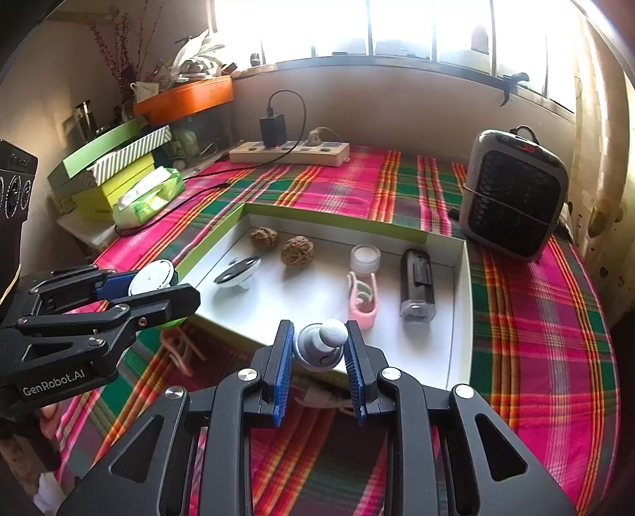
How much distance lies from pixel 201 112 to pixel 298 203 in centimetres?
40.8

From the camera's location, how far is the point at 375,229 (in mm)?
226

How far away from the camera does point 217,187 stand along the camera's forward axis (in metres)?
0.388

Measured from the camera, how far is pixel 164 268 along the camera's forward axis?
0.124 m

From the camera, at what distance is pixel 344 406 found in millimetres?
137

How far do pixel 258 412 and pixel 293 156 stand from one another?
44.1 cm

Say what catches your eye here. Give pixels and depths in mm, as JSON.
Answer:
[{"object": "small grey-and-white knobbed gadget", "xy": [322, 345], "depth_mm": 104}]

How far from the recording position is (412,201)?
309 millimetres

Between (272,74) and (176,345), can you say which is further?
(272,74)

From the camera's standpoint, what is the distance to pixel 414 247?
0.221 metres

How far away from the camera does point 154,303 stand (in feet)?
0.347

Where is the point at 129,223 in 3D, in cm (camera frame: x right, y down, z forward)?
(-31.4, -7.3, 32.2)

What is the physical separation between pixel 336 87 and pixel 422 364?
56.0cm

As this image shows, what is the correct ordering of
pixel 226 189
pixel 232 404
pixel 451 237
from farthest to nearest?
1. pixel 226 189
2. pixel 451 237
3. pixel 232 404

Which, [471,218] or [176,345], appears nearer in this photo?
[176,345]

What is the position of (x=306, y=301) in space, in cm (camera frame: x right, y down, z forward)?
(-0.7, 3.0, 20.5)

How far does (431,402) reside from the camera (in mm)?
65

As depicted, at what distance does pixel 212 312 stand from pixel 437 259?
0.216 meters
